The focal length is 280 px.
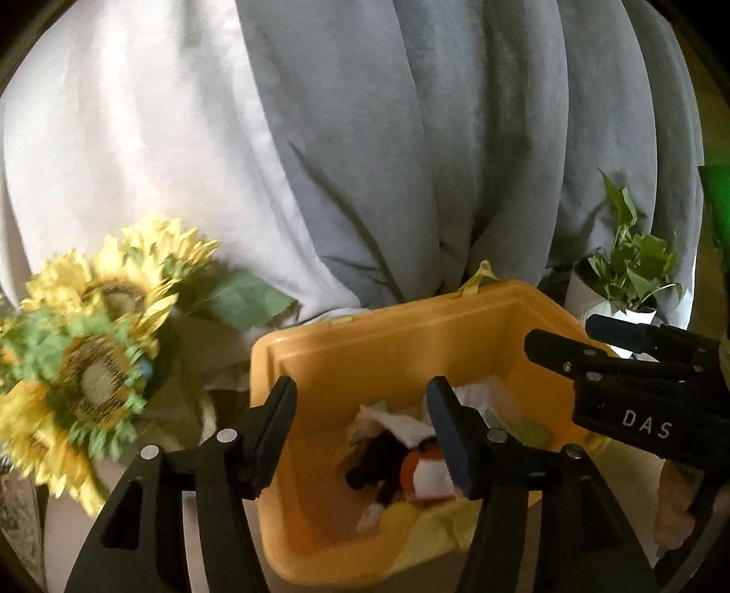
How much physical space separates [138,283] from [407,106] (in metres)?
0.246

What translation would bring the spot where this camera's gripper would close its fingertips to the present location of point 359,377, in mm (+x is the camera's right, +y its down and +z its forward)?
(-1, 29, 126)

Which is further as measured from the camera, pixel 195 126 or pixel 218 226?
pixel 218 226

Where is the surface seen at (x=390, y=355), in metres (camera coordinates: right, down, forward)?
(0.027, 0.042, 0.254)

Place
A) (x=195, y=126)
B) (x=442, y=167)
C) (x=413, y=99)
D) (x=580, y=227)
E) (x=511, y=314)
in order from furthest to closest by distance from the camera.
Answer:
1. (x=580, y=227)
2. (x=511, y=314)
3. (x=442, y=167)
4. (x=413, y=99)
5. (x=195, y=126)

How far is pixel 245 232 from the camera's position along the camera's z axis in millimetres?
239

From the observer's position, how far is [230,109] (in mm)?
198

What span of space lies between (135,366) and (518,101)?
378mm

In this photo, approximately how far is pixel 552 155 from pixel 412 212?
170 mm

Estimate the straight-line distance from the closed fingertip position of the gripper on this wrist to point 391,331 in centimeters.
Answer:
11.7

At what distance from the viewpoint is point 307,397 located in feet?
0.823

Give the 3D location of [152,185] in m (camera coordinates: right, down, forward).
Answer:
(-0.202, -0.121, 0.196)

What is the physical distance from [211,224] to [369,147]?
158 mm

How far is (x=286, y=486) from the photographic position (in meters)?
0.125

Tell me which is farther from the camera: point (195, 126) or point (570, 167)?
point (570, 167)

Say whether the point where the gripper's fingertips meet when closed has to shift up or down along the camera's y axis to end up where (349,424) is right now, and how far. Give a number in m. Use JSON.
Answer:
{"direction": "down", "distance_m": 0.079}

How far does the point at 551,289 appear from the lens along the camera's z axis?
15.59 inches

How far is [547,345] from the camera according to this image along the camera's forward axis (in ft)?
0.394

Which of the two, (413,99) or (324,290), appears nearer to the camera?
(413,99)

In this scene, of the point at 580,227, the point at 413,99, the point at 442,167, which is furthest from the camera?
the point at 580,227

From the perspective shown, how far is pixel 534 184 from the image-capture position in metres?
0.228

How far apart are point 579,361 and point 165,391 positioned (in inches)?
9.77

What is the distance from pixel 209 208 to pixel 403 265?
0.692 ft

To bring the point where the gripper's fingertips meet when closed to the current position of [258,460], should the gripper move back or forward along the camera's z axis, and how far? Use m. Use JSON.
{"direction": "back", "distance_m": 0.060}

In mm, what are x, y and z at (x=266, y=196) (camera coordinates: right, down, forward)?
(-92, -110, 248)

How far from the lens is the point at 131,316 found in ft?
0.368

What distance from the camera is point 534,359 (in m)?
0.129
